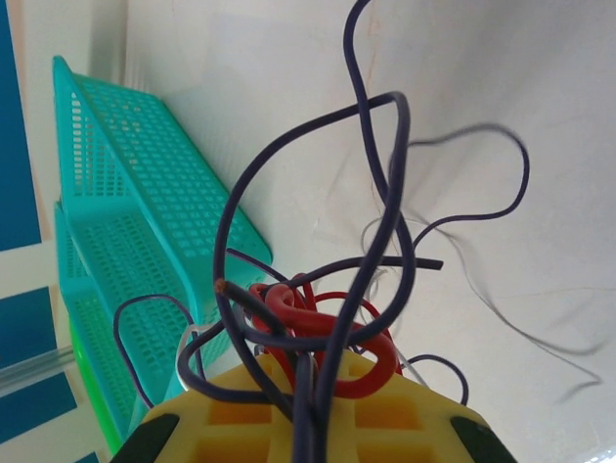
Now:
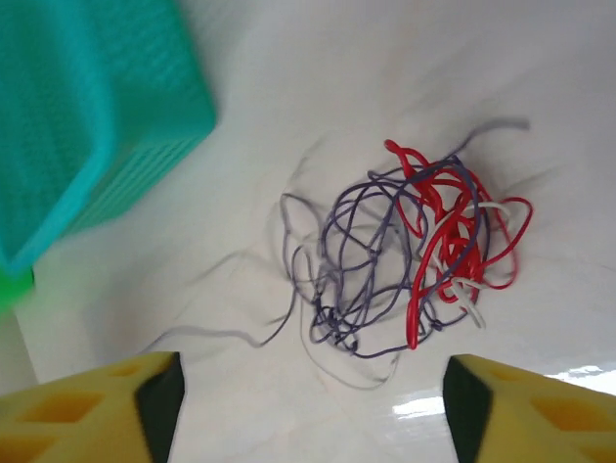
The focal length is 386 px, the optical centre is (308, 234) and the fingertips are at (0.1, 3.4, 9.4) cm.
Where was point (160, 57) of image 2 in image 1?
[213, 235]
